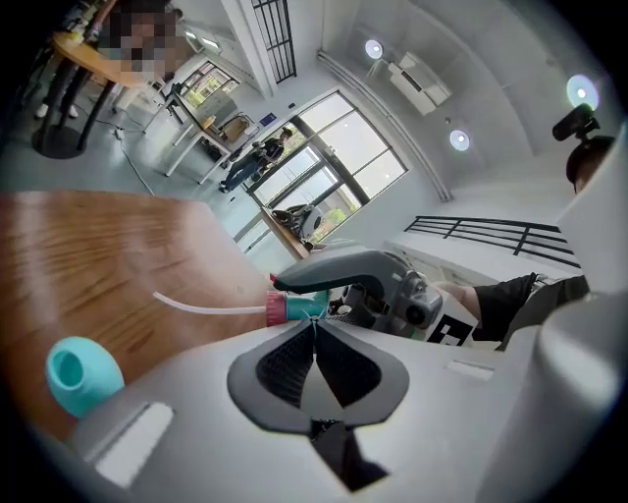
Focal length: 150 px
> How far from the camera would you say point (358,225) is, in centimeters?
399.4cm
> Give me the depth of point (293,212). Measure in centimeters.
165.0cm
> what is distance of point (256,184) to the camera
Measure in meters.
3.995m
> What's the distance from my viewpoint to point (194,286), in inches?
10.7in
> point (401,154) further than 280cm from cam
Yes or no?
yes
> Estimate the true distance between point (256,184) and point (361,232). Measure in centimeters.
332.6cm
